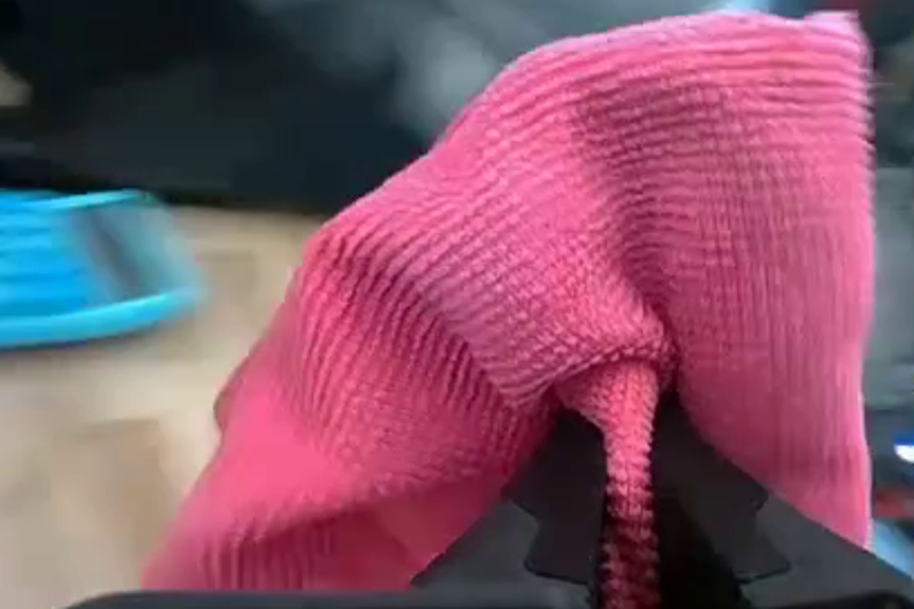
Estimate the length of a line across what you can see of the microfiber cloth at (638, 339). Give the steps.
True size ≈ 7.3 cm
Edges: (307, 250), (858, 399)
Size in the image = √((858 − 307)² + (399 − 250)²) = 571 px
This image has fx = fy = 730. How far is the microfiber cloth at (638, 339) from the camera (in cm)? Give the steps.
Distance = focal length × true size ÷ size in the image = 730 × 7.3 ÷ 571 = 9.3 cm
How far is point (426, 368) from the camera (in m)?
0.093
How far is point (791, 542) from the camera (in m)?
0.064
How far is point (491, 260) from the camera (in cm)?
8.9
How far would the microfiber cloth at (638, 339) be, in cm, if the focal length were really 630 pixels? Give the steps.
Distance = focal length × true size ÷ size in the image = 630 × 7.3 ÷ 571 = 8.1 cm
